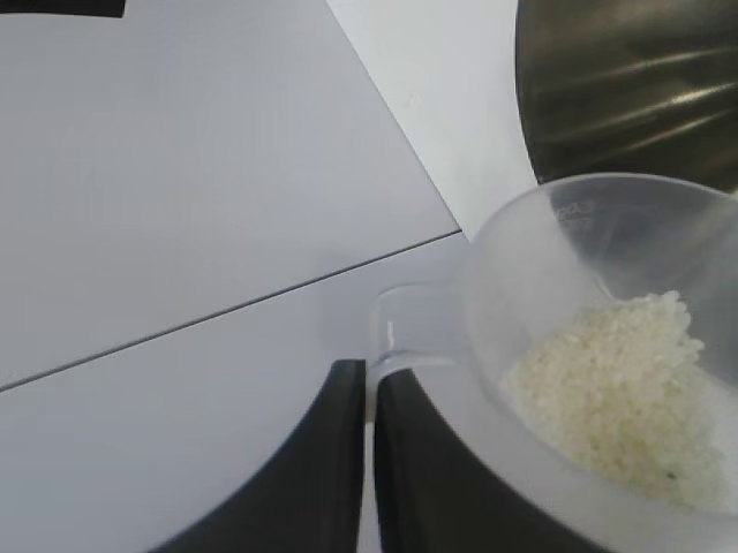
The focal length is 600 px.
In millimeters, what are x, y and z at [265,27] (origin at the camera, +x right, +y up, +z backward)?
(-110, 234, -597)

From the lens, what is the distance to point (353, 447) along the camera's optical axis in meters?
0.086

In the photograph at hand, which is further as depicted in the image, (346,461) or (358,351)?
(358,351)

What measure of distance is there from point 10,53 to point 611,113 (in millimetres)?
472

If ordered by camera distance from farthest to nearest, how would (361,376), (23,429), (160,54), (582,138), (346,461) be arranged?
(160,54)
(23,429)
(582,138)
(361,376)
(346,461)

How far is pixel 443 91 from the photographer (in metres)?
0.468

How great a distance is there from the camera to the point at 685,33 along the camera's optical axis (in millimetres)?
240

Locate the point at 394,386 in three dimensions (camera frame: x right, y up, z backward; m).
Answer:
(0.003, -0.022, -0.106)

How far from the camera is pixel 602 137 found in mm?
256

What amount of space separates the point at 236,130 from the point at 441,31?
0.628 ft

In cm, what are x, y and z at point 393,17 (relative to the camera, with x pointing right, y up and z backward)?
(1.4, 20.0, -49.2)

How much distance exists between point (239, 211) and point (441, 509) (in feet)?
1.389

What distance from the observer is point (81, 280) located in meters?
0.403

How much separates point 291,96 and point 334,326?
0.237 m

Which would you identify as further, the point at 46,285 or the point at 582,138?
the point at 46,285

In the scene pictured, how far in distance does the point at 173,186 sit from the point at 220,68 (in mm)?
145

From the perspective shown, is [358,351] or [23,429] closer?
[23,429]

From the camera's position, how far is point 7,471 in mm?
330

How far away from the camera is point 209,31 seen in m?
0.571

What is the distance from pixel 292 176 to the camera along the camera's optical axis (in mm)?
505

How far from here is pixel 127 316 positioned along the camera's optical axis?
39.9 cm

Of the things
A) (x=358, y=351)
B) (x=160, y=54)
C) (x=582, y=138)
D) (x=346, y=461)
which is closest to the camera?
(x=346, y=461)

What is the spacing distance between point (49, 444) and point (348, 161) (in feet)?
1.030
